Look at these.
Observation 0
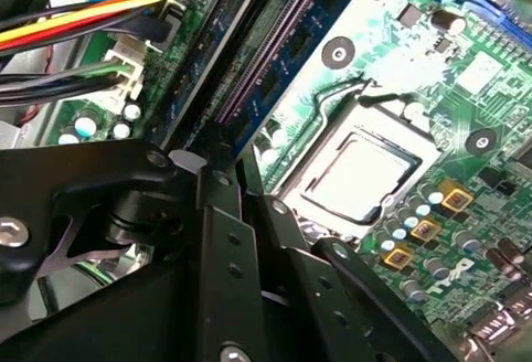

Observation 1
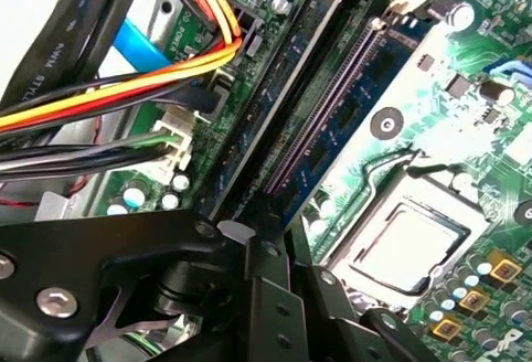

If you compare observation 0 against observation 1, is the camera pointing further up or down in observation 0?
down
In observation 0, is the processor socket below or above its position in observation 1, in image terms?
above
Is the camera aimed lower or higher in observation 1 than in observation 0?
higher
